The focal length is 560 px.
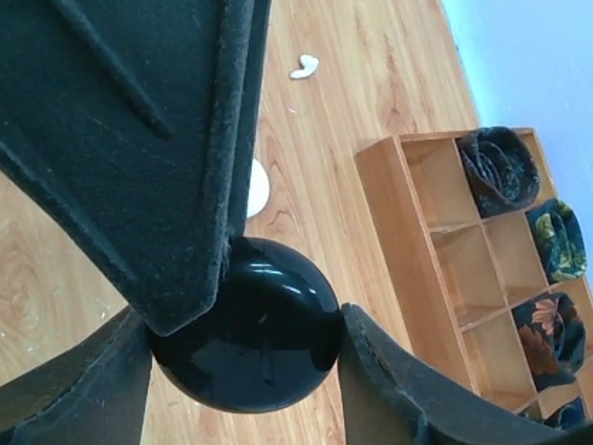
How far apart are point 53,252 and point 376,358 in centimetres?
26.3

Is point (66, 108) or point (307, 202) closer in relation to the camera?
point (66, 108)

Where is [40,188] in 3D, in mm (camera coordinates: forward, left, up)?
(88, 41, 6)

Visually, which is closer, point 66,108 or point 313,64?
point 66,108

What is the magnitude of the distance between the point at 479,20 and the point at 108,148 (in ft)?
2.280

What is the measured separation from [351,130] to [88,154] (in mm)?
444

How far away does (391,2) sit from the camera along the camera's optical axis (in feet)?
2.039

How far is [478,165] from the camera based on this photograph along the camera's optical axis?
0.522 meters

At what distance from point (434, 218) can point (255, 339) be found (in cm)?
44.4

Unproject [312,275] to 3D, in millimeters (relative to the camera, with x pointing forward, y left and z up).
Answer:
(135, -4, -13)

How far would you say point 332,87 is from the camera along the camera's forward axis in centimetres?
51.7

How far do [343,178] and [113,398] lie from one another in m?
0.407

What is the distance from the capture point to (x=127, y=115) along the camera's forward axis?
0.287 ft

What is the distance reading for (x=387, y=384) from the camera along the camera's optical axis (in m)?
0.090

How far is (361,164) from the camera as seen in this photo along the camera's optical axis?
50.2 centimetres

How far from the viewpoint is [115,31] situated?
0.084 metres

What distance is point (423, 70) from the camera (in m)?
0.624

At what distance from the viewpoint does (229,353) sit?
0.428 feet

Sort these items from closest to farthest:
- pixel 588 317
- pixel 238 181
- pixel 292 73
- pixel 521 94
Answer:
pixel 238 181, pixel 292 73, pixel 588 317, pixel 521 94

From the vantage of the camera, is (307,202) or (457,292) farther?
(457,292)

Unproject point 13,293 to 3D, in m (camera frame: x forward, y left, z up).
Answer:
(0.295, 0.156, -0.039)

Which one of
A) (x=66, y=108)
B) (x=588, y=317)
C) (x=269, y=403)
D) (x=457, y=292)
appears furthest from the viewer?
(x=588, y=317)

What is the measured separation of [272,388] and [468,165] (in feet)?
1.416
